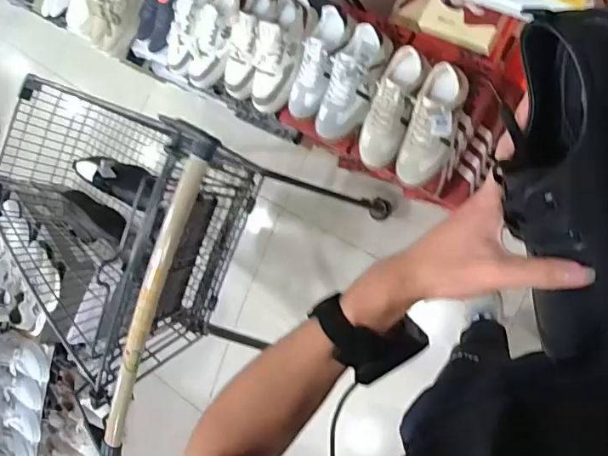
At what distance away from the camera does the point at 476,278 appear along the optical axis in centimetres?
34.7

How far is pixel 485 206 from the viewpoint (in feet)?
1.162

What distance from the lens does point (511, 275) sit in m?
0.333

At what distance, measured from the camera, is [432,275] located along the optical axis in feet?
1.204

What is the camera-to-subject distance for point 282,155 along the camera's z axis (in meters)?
1.638

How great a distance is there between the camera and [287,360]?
15.78 inches

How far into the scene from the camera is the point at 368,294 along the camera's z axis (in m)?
0.384

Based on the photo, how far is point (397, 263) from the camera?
0.386 metres
